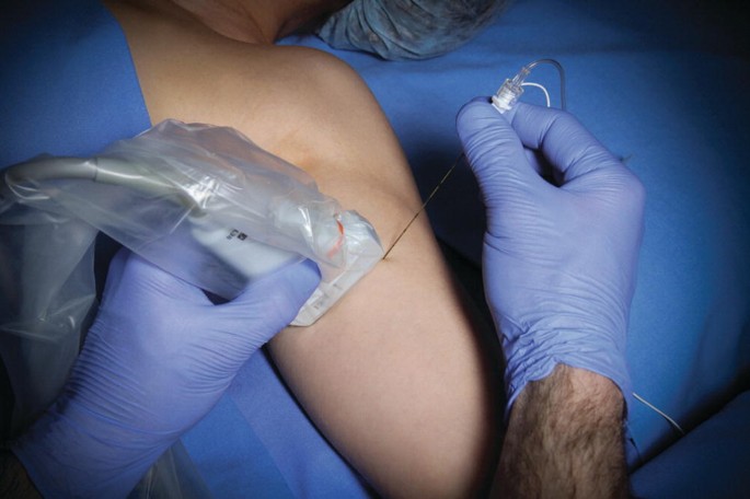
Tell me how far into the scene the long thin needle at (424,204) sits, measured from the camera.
33.8 cm.
